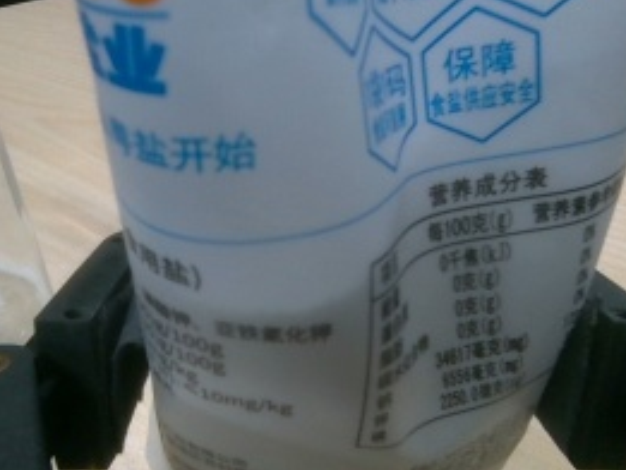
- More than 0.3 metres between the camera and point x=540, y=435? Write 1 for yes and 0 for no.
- 0
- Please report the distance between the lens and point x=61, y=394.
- 0.067 metres
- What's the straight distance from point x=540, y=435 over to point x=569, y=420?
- 0.093 metres
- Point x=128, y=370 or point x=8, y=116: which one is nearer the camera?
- point x=128, y=370
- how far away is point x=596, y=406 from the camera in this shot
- 0.075 metres
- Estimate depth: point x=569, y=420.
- 0.078 metres
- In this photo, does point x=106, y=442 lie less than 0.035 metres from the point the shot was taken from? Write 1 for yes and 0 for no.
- 0
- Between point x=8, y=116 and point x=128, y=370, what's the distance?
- 0.309 metres
